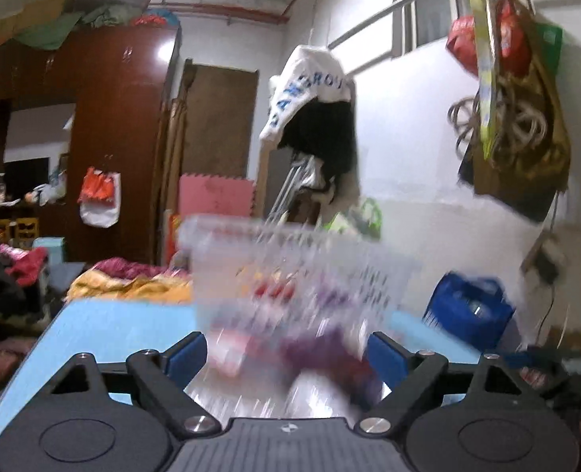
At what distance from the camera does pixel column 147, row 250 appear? Maybe 2239 millimeters.
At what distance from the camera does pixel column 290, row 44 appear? Maybe 2570 millimeters.
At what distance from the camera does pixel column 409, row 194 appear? Maybe 1080 millimeters.
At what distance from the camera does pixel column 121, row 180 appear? Maybe 2087 millimeters.
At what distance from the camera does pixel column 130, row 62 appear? Maybe 1905 millimeters.
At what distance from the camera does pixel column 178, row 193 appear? Maybe 2642 millimeters.
